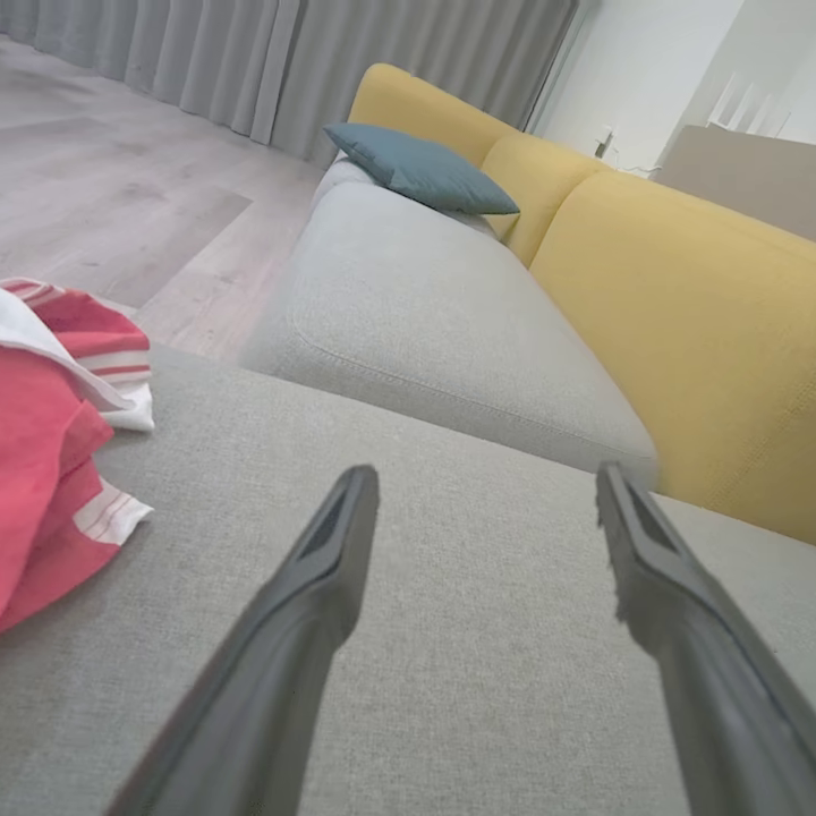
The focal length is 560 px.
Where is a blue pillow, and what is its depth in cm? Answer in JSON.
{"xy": [410, 166], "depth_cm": 158.4}
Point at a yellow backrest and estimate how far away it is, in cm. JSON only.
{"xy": [793, 366], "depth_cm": 69.3}
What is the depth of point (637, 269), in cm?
109.7
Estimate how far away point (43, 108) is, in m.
1.995
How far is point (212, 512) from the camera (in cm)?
28.4
